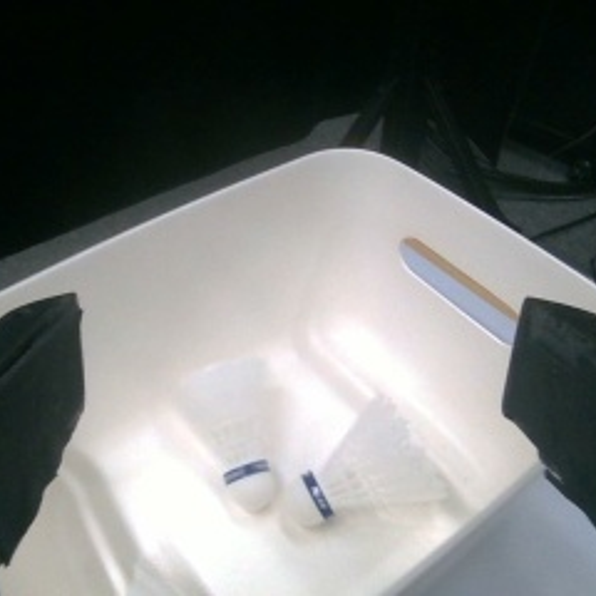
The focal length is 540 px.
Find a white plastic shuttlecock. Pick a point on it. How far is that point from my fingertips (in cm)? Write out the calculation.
Where the fingertips would meet: at (282, 328), depth ≈ 11.2 cm
White plastic shuttlecock: at (378, 475), depth ≈ 31.9 cm
Forward = object depth − fingertip depth = 31.9 − 11.2 = 20.7 cm
Right of the fingertips ≈ 7.3 cm
Down from the fingertips ≈ 9.9 cm
Straight-line distance = √(forward² + right² + down²) = √(20.7² + 7.3² + 9.9²) = 24.1 cm
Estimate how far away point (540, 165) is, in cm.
149.6
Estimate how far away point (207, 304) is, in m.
0.319
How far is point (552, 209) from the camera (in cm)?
141.5
